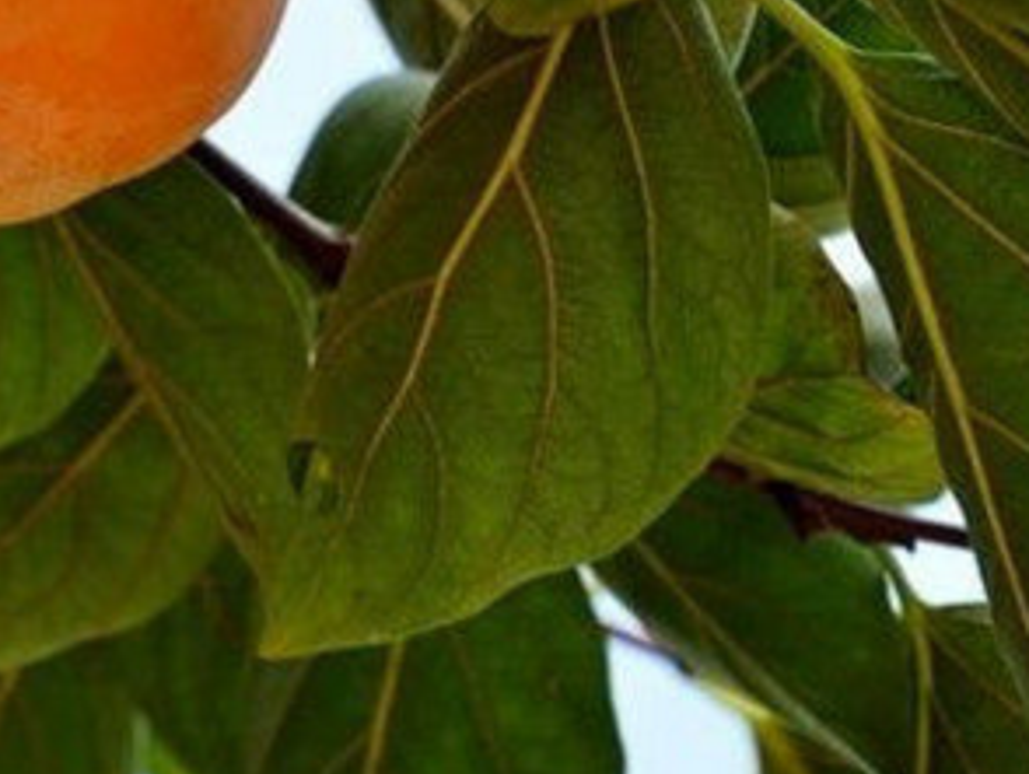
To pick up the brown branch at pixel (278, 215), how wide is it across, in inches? 0.2
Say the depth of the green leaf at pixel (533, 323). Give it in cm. 72.0
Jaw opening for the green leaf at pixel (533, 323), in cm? 4.9
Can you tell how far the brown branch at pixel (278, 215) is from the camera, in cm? 83.9
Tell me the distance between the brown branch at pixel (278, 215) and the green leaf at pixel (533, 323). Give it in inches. 4.8
